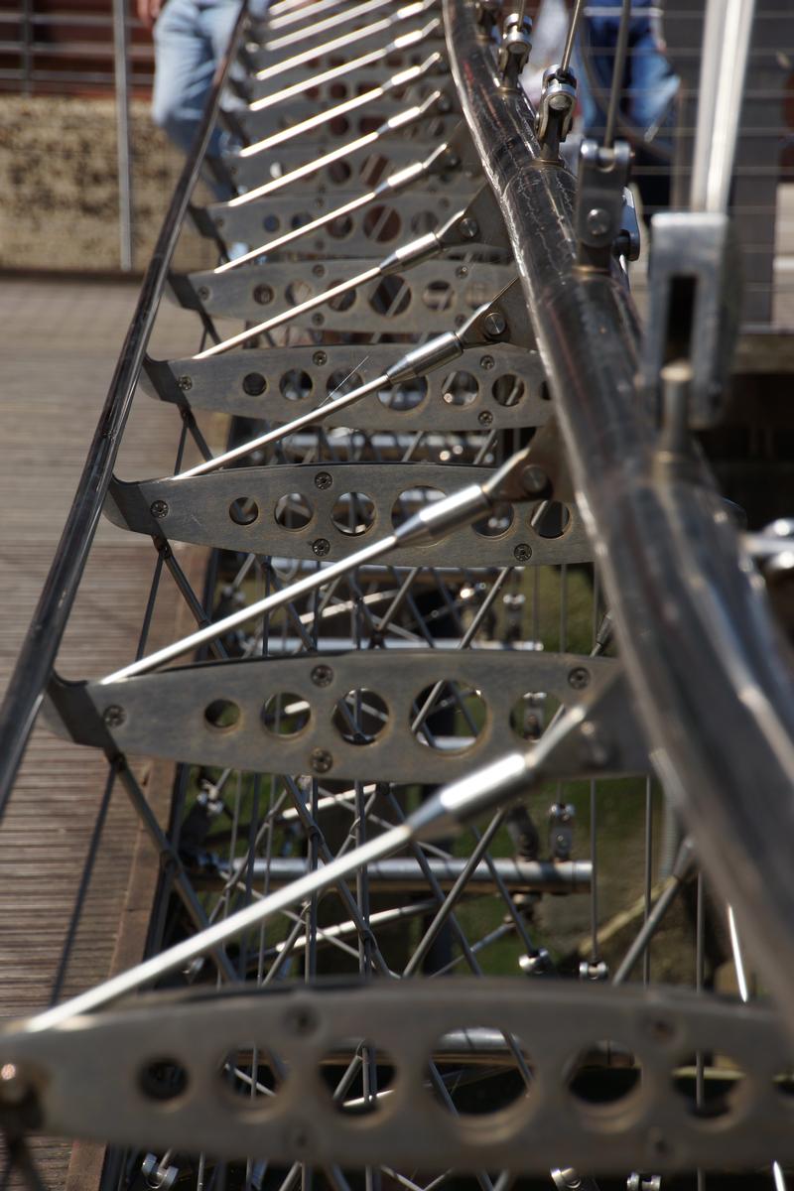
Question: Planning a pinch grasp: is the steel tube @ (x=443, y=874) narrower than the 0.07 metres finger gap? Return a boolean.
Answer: True

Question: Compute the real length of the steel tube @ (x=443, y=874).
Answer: About 0.55 metres.

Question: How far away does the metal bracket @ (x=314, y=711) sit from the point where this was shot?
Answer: About 2.05 metres.

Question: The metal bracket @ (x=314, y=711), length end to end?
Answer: About 0.50 metres.

